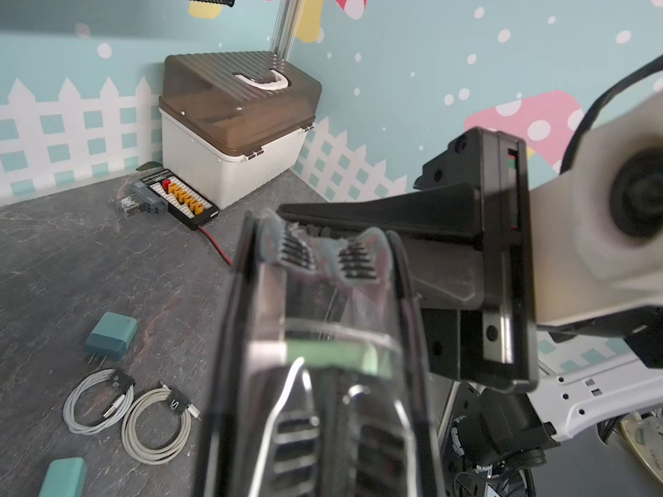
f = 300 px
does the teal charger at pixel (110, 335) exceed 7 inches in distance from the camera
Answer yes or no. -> Yes
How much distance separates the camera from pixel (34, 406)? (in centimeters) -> 30.7
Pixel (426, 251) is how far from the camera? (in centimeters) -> 11.6
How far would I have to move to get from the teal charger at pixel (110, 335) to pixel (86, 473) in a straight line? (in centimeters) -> 13.1
